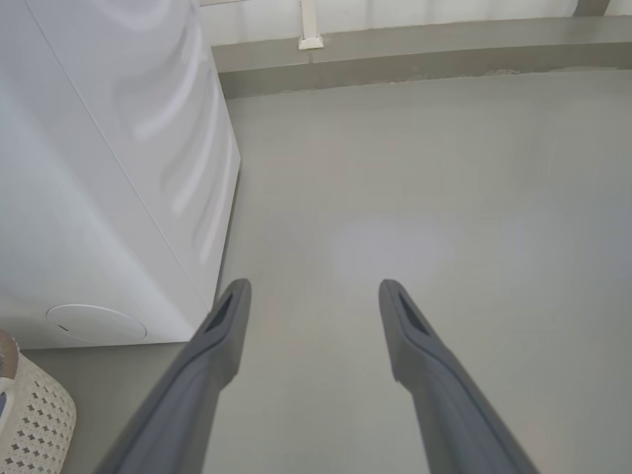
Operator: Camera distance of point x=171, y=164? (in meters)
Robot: Roughly 0.352 m.
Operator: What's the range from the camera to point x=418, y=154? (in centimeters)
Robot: Roughly 65.0 cm.
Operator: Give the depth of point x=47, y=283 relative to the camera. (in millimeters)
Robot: Roughly 294 mm.
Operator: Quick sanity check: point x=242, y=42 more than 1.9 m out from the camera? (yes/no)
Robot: No.
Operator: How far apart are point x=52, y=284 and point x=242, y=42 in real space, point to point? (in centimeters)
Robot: Roughly 86.0 cm.
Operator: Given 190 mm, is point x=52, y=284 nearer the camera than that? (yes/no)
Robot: No.
